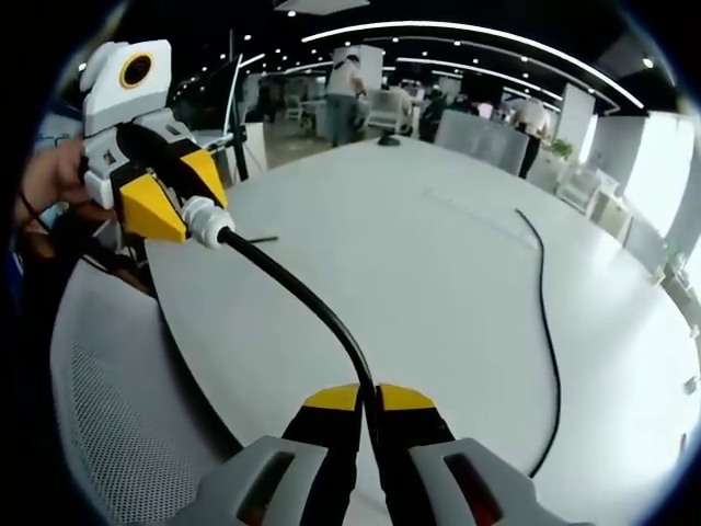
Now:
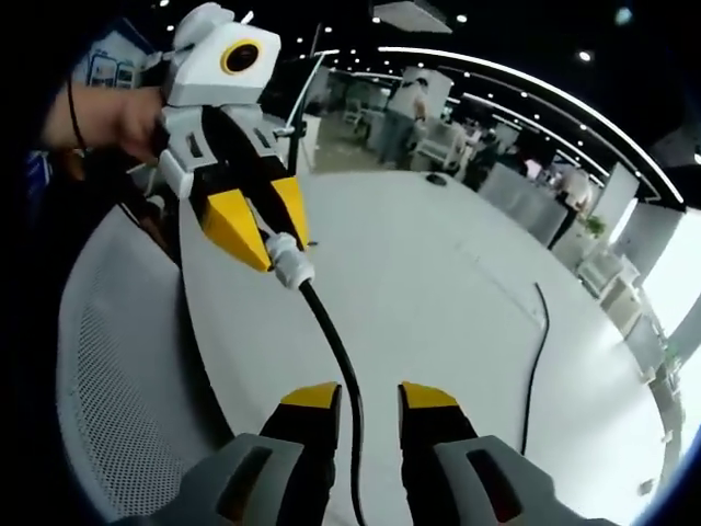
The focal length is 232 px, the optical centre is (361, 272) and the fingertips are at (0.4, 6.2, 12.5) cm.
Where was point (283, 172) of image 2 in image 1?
[193, 148]
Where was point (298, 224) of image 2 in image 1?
[211, 184]
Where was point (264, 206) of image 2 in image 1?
[175, 180]
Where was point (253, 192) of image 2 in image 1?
[164, 172]
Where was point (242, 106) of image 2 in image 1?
[152, 113]
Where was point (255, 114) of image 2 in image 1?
[166, 115]
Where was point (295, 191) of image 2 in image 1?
[206, 160]
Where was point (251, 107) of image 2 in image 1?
[161, 111]
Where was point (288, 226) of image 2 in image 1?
[202, 190]
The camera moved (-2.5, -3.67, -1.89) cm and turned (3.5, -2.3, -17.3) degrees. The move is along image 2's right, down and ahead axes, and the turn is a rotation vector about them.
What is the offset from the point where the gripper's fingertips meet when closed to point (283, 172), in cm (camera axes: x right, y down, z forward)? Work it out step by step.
In image 1: (193, 148)
Lens distortion: too large to triangulate
Estimated depth ≈ 13.7 cm
Right of the camera ≈ -5.2 cm
Down from the camera ≈ -6.6 cm
From the fingertips = (right, down, depth) - fingertips = (-5.2, -6.6, 13.7) - (0.4, 6.2, 12.5) = (-5.6, -12.8, 1.2) cm
Would the fingertips close on that exact spot? no
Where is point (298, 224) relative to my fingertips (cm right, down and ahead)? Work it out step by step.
In image 1: (211, 184)
Lens distortion: too large to triangulate
Estimated depth ≈ 13.2 cm
Right of the camera ≈ -3.7 cm
Down from the camera ≈ -2.9 cm
From the fingertips = (right, down, depth) - fingertips = (-3.7, -2.9, 13.2) - (0.4, 6.2, 12.5) = (-4.1, -9.1, 0.7) cm
Would the fingertips close on that exact spot? no
